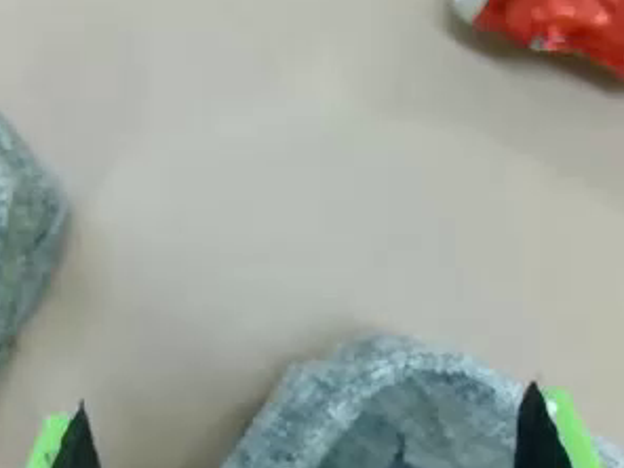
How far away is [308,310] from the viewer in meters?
0.25

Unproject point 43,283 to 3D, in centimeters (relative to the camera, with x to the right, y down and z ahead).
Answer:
(-8.4, 1.6, 23.3)

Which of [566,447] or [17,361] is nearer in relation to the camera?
[566,447]

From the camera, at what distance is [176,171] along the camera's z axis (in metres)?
0.25

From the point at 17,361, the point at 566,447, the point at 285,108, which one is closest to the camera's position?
the point at 566,447

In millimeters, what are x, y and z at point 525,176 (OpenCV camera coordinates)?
(77, -21, 268)

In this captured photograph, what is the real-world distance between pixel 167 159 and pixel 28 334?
0.238 feet

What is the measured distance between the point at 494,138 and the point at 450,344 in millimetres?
74

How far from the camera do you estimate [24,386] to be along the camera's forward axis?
231 millimetres

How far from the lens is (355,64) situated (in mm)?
261

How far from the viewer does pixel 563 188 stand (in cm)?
27.0

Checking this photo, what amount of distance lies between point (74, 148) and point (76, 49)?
34 millimetres

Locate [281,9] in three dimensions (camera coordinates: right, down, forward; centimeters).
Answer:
(-1.0, -7.8, 25.9)

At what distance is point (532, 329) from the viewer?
0.861 feet

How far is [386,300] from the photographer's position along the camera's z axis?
25.4 centimetres

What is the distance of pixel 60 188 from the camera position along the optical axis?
0.780 feet

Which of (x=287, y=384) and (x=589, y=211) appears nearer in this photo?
(x=287, y=384)

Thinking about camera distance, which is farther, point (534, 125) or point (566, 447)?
point (534, 125)

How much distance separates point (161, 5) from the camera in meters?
0.25

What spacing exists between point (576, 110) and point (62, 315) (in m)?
0.20

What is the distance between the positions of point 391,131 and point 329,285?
0.06m

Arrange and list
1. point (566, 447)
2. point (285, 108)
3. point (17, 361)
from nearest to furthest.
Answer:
point (566, 447)
point (17, 361)
point (285, 108)

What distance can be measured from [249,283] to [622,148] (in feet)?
0.49
